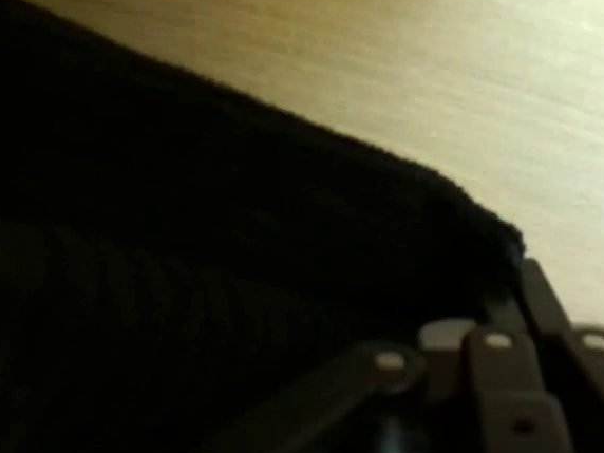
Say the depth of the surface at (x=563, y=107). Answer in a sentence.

The surface at (x=563, y=107) appears at a camera distance of 20.9 centimetres.

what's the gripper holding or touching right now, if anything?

it looks like it's got the corner of a black piece of fabric.

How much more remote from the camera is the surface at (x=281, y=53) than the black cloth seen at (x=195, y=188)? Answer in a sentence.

The distance from the camera to the surface at (x=281, y=53) exceeds that to the black cloth seen at (x=195, y=188) by 2.9 centimetres.

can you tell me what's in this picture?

it's a close-up of a dark, fuzzy-edged piece of fabric on a light wood-look surface, with parts of a gripper at the bottom right.

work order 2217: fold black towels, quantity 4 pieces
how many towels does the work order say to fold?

it says to fold 4 pieces.

